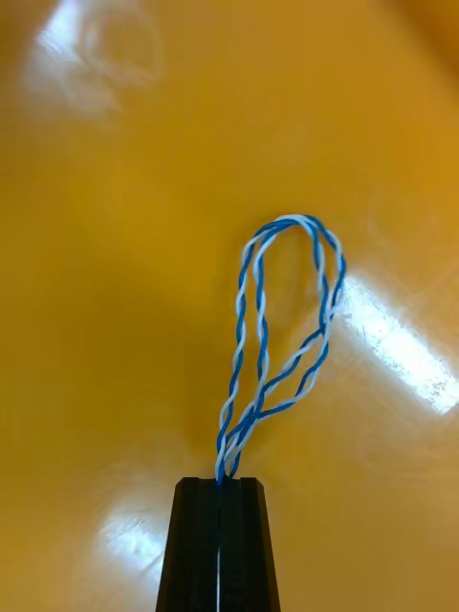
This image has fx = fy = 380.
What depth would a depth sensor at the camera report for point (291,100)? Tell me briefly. Roughly 9.6 cm from the viewpoint.
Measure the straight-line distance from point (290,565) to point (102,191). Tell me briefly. I get 13.5 cm.
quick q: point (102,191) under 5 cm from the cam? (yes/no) No
